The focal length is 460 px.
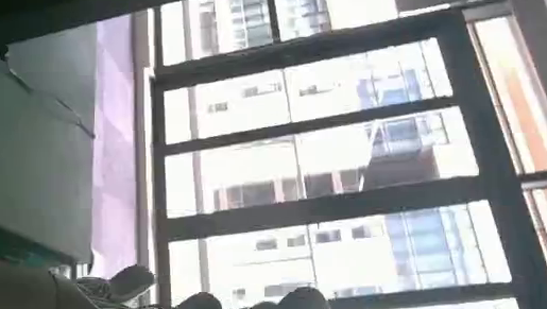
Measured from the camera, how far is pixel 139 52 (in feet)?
6.921

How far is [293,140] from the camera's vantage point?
88.65 inches

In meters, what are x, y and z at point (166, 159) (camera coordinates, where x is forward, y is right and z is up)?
(2.258, -0.539, -0.026)

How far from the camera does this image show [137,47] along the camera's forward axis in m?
2.120

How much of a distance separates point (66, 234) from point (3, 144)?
6.79 inches

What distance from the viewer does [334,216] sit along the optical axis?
210.3 centimetres

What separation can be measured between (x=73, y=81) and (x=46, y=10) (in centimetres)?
31.5

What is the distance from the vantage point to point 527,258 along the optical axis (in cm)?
188.5

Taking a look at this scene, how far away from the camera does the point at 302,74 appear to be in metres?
2.331

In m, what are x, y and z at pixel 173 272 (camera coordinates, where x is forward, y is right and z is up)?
(2.119, -0.476, -0.561)

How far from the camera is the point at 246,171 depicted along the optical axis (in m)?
2.245

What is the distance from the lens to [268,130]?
88.98 inches

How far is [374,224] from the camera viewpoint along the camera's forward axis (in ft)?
6.818

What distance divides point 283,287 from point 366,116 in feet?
2.876

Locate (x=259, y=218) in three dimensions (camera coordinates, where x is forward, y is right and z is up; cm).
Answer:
(212.7, -6.9, -29.5)

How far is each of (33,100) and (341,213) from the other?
1.687 meters

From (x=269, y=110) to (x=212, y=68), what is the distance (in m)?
0.353

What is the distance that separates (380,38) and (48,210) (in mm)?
1984
